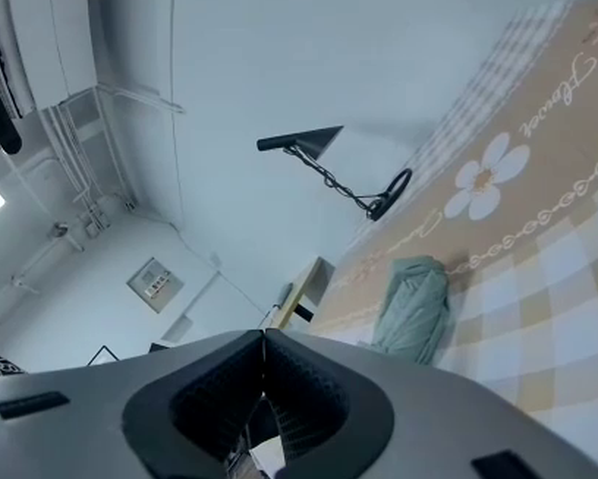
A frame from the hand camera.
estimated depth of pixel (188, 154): 136.3 centimetres.
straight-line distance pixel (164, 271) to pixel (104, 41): 226.7 centimetres.
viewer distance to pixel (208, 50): 76.2 centimetres.
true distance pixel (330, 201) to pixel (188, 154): 104.0 centimetres.
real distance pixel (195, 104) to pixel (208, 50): 33.7 centimetres.
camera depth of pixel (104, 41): 85.2 centimetres.
